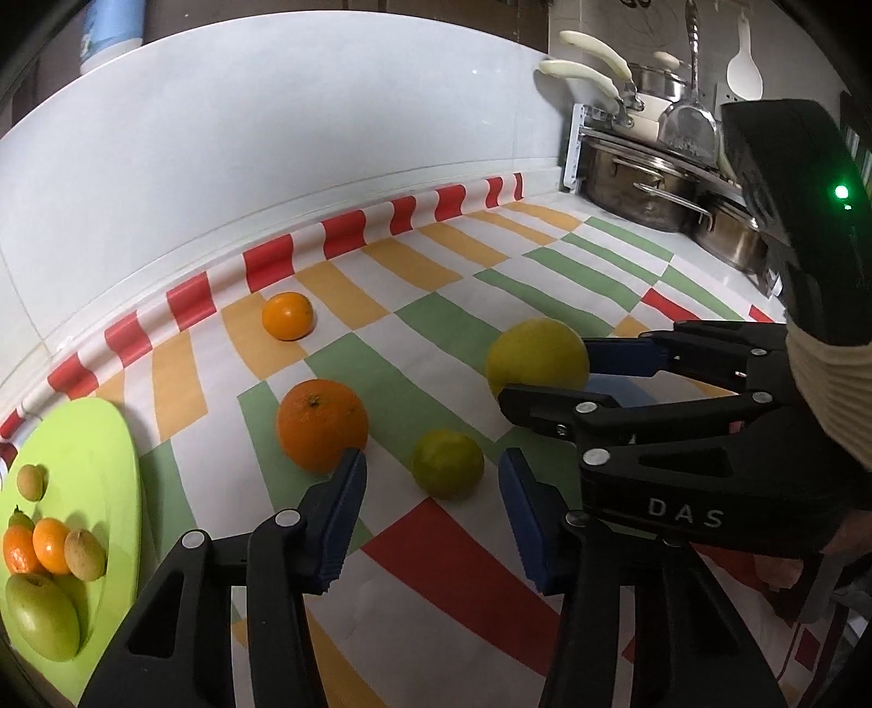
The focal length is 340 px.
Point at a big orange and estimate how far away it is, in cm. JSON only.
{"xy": [322, 425], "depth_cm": 12.6}
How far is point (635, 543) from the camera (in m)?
0.062
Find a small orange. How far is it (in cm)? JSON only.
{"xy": [288, 315], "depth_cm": 19.4}
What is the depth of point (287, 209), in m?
0.252
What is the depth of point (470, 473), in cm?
12.7
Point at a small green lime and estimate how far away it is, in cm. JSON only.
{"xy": [448, 463], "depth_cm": 12.5}
